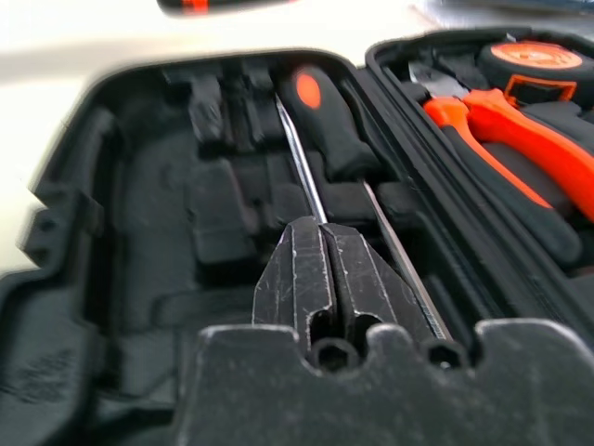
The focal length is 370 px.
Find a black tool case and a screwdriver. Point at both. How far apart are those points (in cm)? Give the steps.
Black tool case: pixel (155, 330), depth ≈ 11.2 cm
Screwdriver: pixel (310, 93), depth ≈ 18.0 cm
Difference across the image ≈ 10.9 cm
Depth difference = 18.0 − 11.2 = 6.8 cm
Total distance = √(difference across the image² + depth difference²) = √(10.9² + 6.8²) = 12.8 cm
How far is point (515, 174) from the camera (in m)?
0.14
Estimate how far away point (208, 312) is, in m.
0.12
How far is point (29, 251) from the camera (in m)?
0.11
